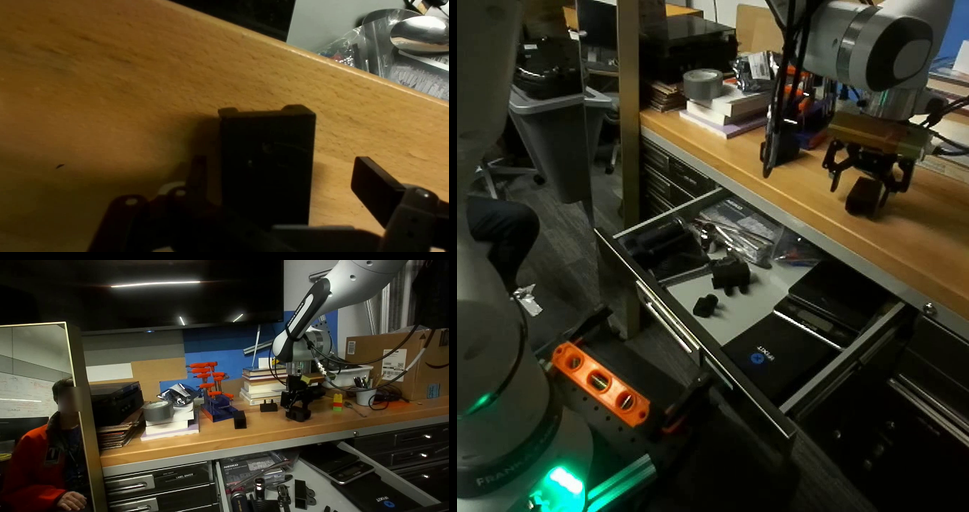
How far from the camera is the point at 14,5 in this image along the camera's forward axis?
14.7 centimetres

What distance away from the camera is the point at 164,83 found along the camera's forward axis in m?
0.16

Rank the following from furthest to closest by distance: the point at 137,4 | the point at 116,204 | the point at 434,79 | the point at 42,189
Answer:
the point at 434,79 → the point at 42,189 → the point at 137,4 → the point at 116,204

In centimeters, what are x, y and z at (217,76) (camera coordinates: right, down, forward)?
(-0.4, -2.9, 16.2)

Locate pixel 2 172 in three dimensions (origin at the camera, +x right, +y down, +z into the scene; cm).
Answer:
(-13.9, 2.9, 17.5)

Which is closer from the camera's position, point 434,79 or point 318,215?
point 318,215

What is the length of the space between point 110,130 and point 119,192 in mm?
43

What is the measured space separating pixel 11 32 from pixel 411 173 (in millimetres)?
259

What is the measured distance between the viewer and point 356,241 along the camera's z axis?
89 mm

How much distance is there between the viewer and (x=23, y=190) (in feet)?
0.59

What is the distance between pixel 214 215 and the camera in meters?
0.09

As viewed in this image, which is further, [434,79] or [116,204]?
[434,79]

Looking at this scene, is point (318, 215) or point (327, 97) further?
point (318, 215)

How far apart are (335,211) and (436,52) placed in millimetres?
196

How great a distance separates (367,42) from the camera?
0.27m

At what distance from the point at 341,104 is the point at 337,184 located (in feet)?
0.18

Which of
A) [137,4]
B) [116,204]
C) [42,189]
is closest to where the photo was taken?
[116,204]

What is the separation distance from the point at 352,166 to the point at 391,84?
57 mm

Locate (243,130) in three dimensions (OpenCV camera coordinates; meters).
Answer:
(0.010, 0.002, 0.143)

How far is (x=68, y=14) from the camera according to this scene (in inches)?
5.88

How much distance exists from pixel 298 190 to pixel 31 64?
16.6 cm

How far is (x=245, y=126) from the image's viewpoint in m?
0.14

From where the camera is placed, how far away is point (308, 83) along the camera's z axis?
0.17m
